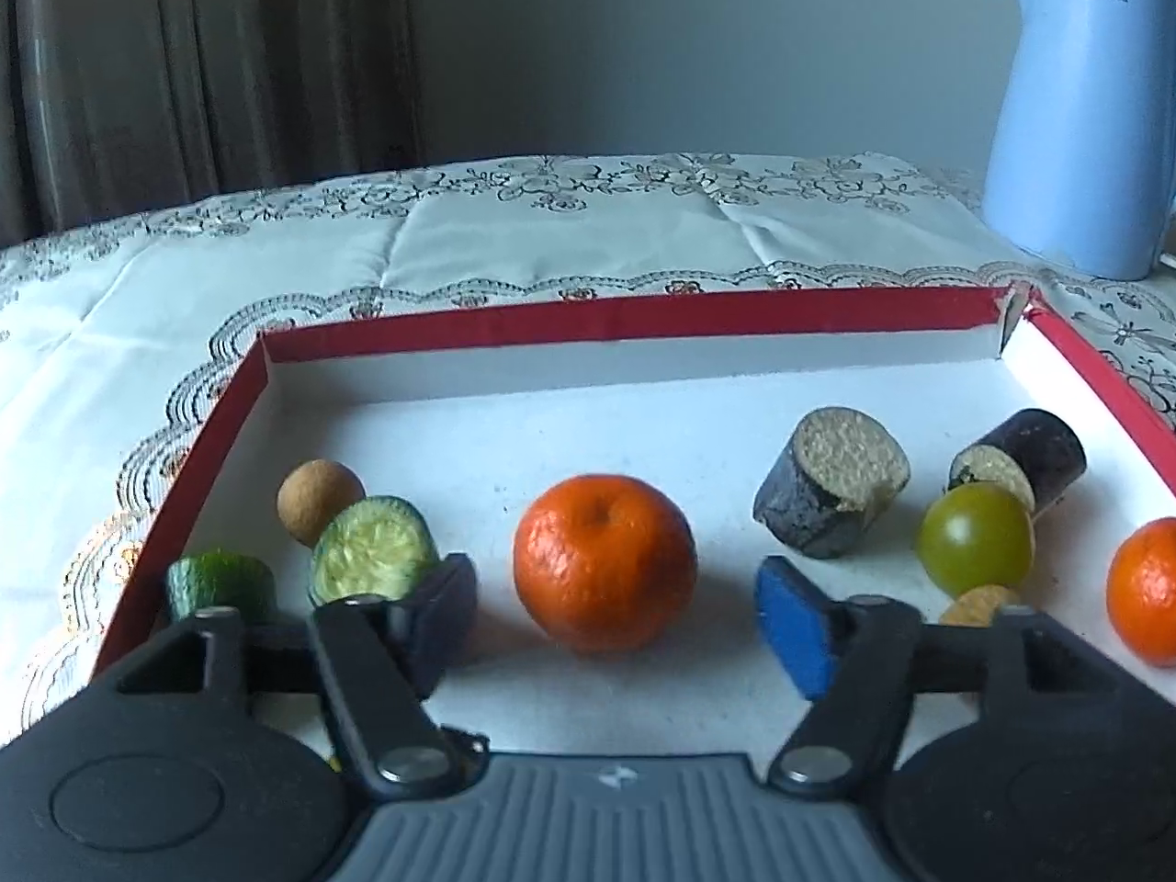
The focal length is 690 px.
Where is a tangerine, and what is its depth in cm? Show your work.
Pixel: (602, 547)
Endpoints: (513, 564), (696, 564)
Span in pixels = 696 - 513 = 183 px
Actual span: about 4.2 cm
Depth = focal length * actual span / span in pixels = 690 * 4.2 / 183 = 15.8 cm
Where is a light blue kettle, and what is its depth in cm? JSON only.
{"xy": [1082, 186], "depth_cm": 36.9}
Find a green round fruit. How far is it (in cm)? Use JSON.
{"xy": [975, 538], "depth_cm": 16.1}
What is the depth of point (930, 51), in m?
0.896
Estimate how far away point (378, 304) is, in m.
0.328
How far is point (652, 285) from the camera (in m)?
0.343
